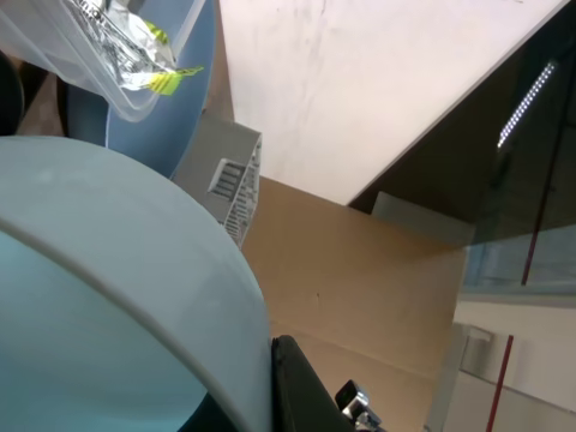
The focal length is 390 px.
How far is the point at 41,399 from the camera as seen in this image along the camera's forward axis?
0.411 ft

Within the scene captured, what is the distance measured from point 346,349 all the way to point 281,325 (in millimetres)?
209

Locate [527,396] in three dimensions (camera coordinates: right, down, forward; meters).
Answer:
(1.446, 1.095, 2.438)

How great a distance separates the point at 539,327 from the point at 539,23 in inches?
96.17

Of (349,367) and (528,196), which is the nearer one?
(349,367)

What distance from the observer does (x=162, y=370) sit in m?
0.128

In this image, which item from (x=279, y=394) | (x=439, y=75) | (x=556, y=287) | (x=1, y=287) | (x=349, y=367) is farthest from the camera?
(x=556, y=287)

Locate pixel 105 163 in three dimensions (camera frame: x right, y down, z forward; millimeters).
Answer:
(-39, -11, 80)

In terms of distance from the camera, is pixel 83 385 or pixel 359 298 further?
pixel 359 298

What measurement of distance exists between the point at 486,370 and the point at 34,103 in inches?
124.37

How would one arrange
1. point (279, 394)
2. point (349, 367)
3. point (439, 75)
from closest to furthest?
point (279, 394), point (439, 75), point (349, 367)

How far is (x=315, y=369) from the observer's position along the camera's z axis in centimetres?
116.9

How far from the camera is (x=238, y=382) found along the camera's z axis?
66mm

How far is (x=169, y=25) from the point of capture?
0.192 m

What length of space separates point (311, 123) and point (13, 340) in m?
0.712

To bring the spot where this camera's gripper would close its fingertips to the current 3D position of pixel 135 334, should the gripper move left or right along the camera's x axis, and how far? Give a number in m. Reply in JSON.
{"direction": "left", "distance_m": 0.046}

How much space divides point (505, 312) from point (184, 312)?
2.953 meters

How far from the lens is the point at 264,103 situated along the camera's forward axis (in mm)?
776

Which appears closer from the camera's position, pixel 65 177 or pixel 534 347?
pixel 65 177

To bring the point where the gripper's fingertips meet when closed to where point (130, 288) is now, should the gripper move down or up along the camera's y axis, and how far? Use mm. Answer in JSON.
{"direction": "up", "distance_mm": 23}

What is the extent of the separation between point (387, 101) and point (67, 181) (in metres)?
0.628

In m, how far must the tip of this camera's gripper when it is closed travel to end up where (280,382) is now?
0.027

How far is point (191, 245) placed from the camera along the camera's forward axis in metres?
0.079

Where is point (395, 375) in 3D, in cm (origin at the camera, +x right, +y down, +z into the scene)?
(32.3, 48.1, 119.8)

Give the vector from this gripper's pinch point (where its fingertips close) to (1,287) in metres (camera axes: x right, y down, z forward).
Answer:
(-0.087, -0.010, 0.027)

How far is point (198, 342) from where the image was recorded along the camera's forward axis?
6.1 cm

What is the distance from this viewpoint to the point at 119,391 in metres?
0.131
